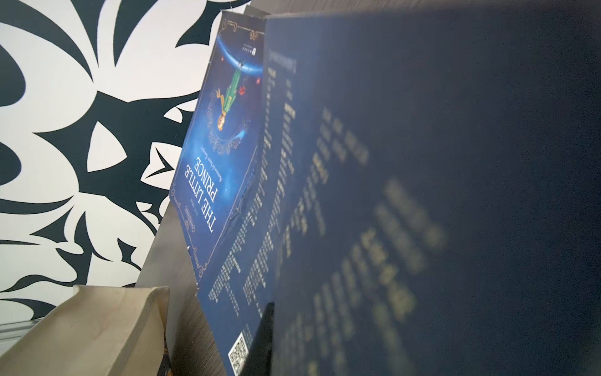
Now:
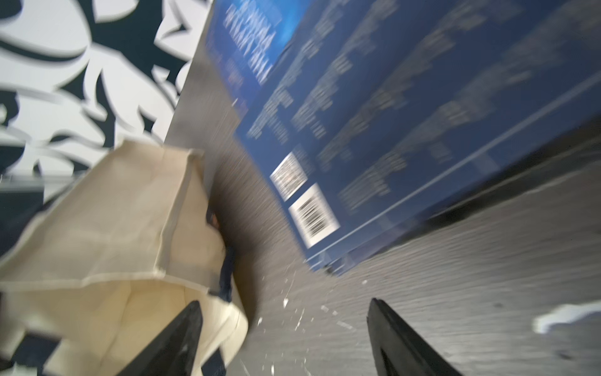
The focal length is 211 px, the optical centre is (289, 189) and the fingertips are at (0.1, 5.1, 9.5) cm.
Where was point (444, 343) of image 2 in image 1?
out of view
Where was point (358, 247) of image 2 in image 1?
out of view
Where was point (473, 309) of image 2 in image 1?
out of view
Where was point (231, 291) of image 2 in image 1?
out of view
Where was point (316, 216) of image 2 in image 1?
out of view
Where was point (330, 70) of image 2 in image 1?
[262, 245]
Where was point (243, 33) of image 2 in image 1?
[196, 186]
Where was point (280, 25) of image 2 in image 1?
[221, 184]
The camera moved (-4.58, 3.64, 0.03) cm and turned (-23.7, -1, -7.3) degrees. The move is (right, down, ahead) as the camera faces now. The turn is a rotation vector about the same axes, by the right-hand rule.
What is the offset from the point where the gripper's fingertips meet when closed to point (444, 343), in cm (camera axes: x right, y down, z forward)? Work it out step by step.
Same point in image 1: out of view, so can't triangulate
Depth by eye ≈ 15.0 cm
Right of the camera ≈ 11.1 cm
Down from the camera ≈ 10.2 cm
From the fingertips = (right, down, depth) − fingertips = (11.1, 10.2, 15.0) − (0.1, 5.1, 9.5) = (11.0, 5.1, 5.5) cm
Between the fingers? no
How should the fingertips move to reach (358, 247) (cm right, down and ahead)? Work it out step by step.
Same point in image 1: out of view, so can't triangulate
Depth by eye ≈ 13.4 cm
Right of the camera ≈ 4.4 cm
Down from the camera ≈ 3.4 cm
From the fingertips = (right, down, depth) − fingertips = (4.4, 3.4, 13.4) − (0.1, 5.1, 9.5) = (4.3, -1.7, 3.9) cm
Between the fingers? no
